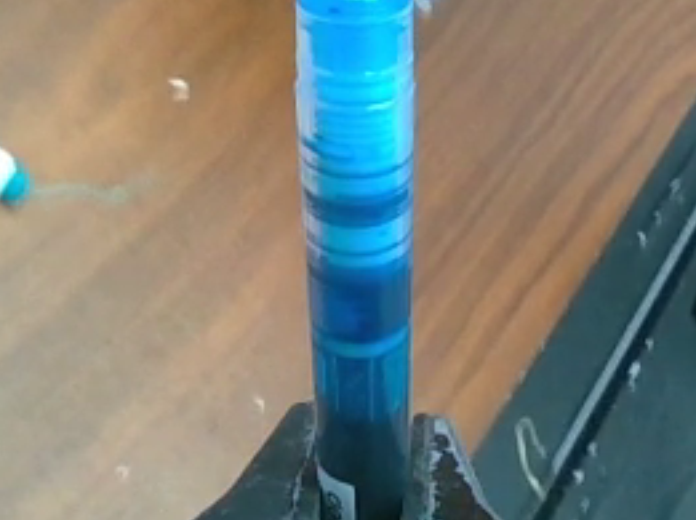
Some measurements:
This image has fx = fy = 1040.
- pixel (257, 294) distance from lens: 13.6 inches
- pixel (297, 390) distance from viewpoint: 13.4 inches
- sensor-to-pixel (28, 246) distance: 12.4 inches
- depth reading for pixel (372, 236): 3.7 inches
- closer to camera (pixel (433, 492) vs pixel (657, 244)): pixel (433, 492)
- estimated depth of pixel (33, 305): 12.2 inches
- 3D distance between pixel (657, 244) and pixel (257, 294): 7.9 inches
